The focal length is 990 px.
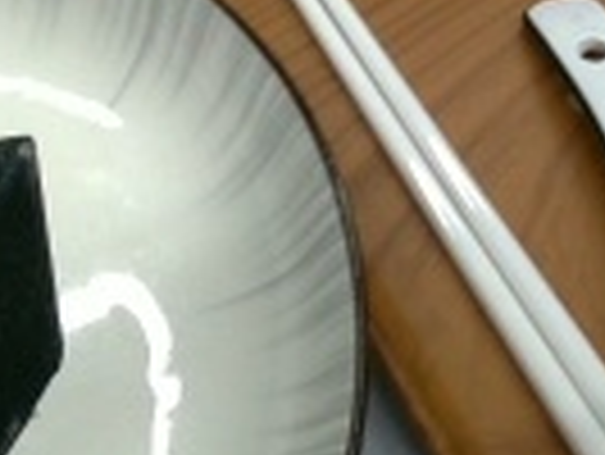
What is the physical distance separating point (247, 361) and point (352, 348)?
0.027m

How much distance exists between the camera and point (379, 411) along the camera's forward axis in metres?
0.172

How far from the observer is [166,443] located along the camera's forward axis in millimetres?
169

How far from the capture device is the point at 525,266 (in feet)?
0.579

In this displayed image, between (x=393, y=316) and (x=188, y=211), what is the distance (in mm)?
41

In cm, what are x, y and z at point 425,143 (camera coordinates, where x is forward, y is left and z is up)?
(18.8, -2.4, 1.6)

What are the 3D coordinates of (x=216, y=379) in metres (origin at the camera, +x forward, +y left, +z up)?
(0.171, 0.014, -0.025)

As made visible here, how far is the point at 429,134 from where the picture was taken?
0.621 feet

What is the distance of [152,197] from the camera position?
7.34 inches

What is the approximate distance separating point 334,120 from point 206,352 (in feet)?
0.172

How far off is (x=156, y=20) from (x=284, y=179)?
0.041 meters

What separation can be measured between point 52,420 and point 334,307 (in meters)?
0.053

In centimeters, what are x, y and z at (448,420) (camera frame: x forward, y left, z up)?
(16.8, -2.5, -3.3)

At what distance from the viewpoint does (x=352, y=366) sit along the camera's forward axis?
0.146m

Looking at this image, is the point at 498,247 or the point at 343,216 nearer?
the point at 343,216

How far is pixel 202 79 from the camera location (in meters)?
0.180

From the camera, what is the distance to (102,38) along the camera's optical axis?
0.628 feet

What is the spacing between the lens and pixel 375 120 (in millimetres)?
192

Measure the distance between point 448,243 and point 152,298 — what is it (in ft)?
0.174

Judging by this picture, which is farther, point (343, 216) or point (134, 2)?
point (134, 2)
